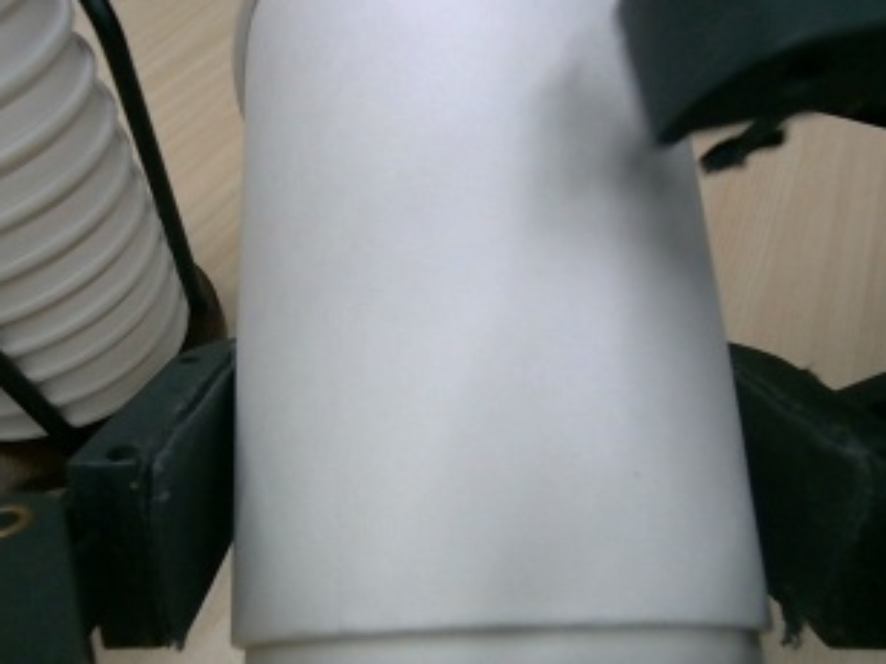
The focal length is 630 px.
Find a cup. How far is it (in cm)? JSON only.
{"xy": [486, 344], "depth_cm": 6.5}
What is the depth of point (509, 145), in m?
0.070
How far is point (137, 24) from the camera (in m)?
0.393
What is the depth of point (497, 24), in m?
0.071
